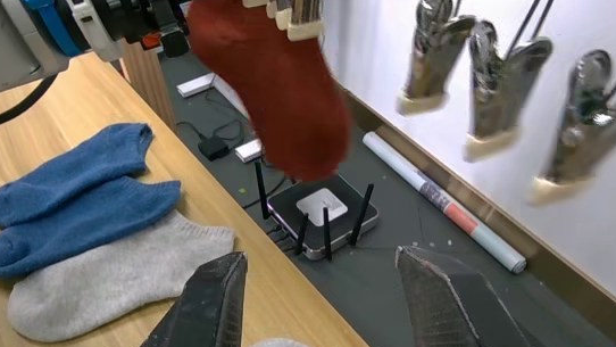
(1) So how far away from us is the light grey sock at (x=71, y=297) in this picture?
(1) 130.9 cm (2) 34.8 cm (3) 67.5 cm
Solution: (2)
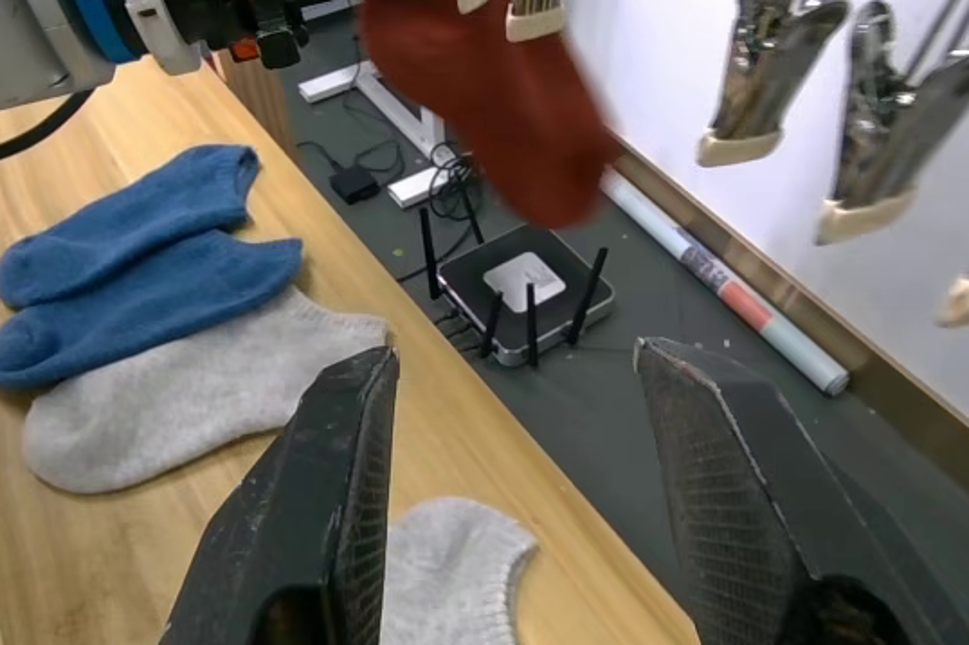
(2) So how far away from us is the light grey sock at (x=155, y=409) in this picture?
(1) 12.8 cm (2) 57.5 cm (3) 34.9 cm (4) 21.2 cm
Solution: (3)
